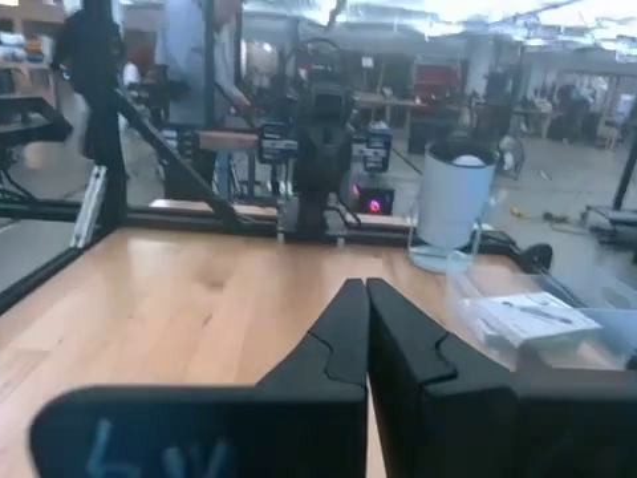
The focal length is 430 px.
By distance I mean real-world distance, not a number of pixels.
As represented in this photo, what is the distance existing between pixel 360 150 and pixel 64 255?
46.0cm

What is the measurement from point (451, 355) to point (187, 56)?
222.8 cm

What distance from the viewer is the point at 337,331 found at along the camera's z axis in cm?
7.6

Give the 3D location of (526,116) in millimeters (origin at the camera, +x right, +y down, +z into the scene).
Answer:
(2075, -1227, 4294)

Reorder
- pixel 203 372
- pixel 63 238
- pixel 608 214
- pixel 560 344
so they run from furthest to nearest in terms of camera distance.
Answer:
pixel 608 214 → pixel 63 238 → pixel 560 344 → pixel 203 372

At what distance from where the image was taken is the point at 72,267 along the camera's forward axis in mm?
607

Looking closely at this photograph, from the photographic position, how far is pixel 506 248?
0.80m

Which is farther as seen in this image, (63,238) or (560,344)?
(63,238)

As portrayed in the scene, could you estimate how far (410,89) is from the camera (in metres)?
4.11

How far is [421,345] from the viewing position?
0.234ft

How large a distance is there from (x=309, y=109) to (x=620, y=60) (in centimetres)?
484.5

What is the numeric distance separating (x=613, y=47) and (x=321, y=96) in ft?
15.82

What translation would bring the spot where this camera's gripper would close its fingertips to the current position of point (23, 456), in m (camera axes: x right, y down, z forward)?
(-0.225, 0.139, 0.201)

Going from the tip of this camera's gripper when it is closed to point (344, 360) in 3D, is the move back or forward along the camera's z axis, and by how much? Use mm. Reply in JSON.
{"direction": "back", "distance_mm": 43}

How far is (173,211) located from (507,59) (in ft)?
13.98

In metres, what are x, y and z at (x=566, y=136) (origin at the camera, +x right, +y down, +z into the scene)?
(2.501, -1.040, 4.337)

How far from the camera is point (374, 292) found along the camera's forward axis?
9.7cm

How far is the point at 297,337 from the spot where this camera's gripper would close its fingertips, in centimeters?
39.8

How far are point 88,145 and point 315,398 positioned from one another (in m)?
0.82

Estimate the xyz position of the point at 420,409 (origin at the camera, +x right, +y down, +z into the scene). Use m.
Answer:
(0.016, 0.026, 0.067)

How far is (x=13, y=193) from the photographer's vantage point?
2.568 ft

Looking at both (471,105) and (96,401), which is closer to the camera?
(96,401)

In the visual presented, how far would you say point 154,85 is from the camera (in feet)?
6.61

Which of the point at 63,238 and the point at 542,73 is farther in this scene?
the point at 542,73

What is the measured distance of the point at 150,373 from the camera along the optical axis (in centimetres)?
41.0

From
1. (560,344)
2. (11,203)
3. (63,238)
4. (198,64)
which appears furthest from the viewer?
(198,64)

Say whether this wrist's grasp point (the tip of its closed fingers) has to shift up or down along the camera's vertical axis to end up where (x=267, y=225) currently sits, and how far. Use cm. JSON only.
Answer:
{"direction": "up", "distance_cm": 4.4}
